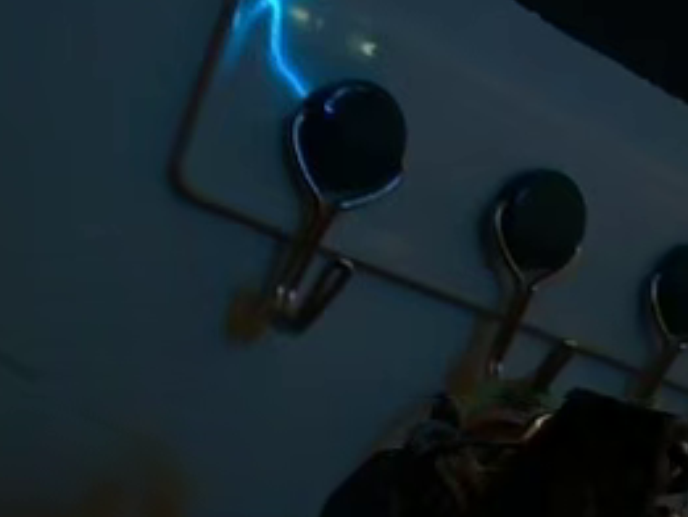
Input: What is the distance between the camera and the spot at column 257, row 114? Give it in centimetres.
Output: 17.7
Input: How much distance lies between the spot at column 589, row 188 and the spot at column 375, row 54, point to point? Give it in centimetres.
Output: 5.1
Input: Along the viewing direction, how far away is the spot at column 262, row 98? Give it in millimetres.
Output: 177
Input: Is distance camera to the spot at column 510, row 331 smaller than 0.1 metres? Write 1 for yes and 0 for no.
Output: 0
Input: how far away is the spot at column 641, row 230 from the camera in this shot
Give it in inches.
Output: 8.3
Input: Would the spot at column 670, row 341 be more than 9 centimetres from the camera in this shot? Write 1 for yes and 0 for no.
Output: 1
